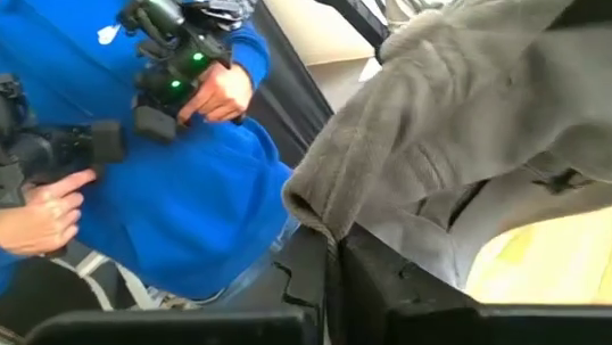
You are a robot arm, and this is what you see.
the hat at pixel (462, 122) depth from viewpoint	0.124 metres
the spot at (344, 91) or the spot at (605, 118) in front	the spot at (605, 118)
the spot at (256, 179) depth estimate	0.800 metres
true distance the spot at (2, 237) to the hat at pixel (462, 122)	0.603 metres
